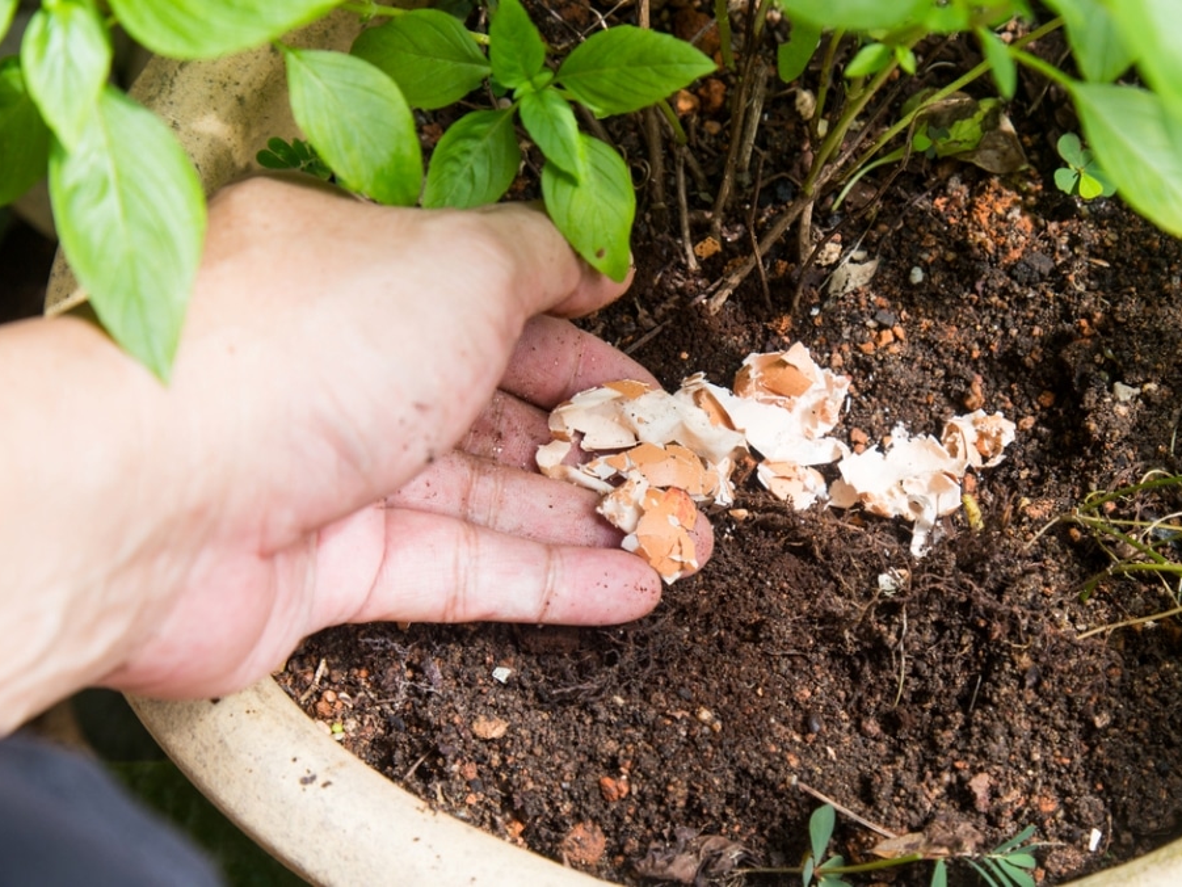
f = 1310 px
How wide must the gripper open to fit around the eggshell fragment located at x=665, y=533?
A) 2.0 cm
B) 4.4 cm
C) 0.9 cm
D) 9.7 cm
A
Roughly how long would you say the bright green new leaf located at x=131, y=226 is?
A) 5.8 cm
B) 11.3 cm
A
Give me the depth of the eggshell fragment located at x=665, y=533.
A) 38.0 cm
B) 5.2 cm
C) 19.6 cm
D) 10.1 cm
A
